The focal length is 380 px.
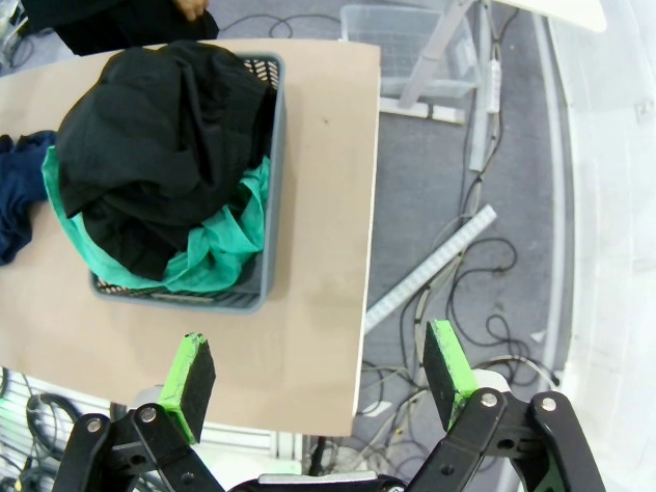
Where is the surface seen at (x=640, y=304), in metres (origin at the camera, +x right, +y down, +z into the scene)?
(1.035, 0.185, 0.928)

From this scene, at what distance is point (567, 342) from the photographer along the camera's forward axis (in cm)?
134.0

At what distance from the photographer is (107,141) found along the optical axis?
0.927 ft

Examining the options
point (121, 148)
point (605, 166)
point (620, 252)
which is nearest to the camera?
point (121, 148)

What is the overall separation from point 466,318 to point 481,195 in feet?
1.64

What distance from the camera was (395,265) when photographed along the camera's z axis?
1.44m

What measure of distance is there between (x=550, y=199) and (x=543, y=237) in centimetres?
17.1

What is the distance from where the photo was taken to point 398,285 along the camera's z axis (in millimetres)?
1429

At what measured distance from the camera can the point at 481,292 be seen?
4.705ft

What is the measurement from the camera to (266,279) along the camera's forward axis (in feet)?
1.28

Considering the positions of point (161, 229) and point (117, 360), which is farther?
point (117, 360)

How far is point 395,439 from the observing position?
4.530ft

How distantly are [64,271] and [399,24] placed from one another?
147.9 cm

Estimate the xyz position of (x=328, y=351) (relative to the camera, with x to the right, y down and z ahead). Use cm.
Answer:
(0.1, 14.5, 50.8)

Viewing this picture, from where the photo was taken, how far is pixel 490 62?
143.5cm

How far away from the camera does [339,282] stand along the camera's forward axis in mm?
514

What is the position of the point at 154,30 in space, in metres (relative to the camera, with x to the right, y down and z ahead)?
(-0.382, -0.478, 0.677)

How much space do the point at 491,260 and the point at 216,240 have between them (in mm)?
1305

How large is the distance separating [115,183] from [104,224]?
0.258 ft

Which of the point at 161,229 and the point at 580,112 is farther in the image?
the point at 580,112

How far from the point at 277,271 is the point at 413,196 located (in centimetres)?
105.0

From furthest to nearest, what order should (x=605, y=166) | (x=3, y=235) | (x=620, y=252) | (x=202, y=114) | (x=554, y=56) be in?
(x=554, y=56) → (x=605, y=166) → (x=620, y=252) → (x=3, y=235) → (x=202, y=114)
